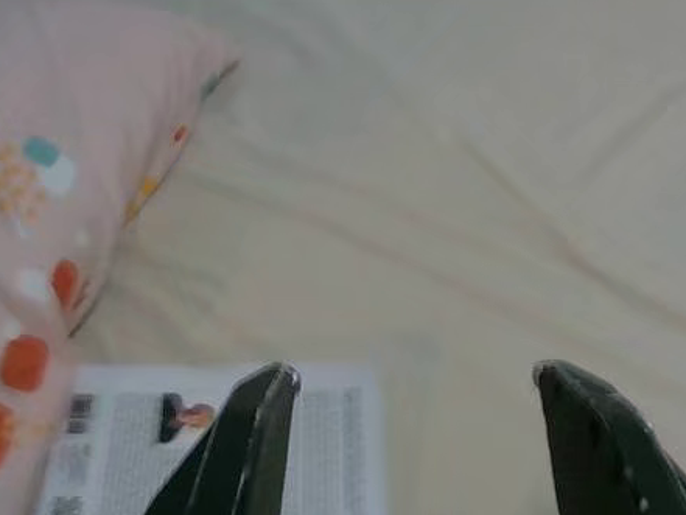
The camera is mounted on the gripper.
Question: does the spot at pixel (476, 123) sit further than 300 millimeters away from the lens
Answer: yes

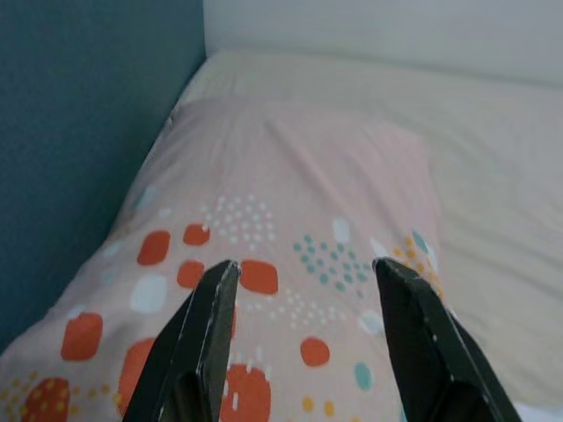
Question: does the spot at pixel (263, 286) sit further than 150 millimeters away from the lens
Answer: yes

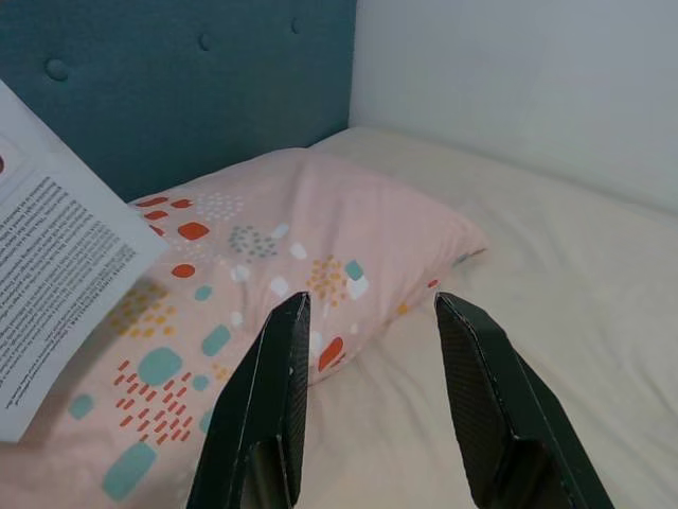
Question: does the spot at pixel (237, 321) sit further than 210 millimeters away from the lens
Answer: yes

